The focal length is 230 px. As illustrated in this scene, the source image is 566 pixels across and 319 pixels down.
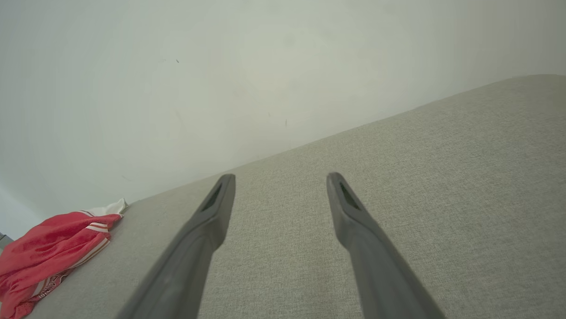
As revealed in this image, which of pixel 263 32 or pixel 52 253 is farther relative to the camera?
pixel 263 32

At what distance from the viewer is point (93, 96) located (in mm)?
656

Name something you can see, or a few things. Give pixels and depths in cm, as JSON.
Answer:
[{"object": "garment", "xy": [47, 254], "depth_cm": 38.9}]

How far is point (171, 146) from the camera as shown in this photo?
2.304ft

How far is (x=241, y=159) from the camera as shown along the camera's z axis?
2.276ft

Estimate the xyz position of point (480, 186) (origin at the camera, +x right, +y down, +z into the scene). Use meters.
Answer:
(0.194, 0.026, 0.213)

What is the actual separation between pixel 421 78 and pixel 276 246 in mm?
527

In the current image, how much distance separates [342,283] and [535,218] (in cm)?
16.6

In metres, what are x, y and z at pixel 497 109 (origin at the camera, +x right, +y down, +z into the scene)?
(0.301, -0.071, 0.307)

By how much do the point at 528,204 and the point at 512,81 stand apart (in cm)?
32.7

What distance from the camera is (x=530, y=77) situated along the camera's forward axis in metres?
0.378

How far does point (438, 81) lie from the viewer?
0.535 meters

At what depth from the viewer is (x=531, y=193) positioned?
0.608ft

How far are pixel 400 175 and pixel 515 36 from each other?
1.664 ft

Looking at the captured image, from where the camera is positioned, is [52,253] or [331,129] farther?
[331,129]

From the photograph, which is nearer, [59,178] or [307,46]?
[307,46]

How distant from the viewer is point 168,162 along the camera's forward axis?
0.728 metres

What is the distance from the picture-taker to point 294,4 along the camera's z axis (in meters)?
0.507
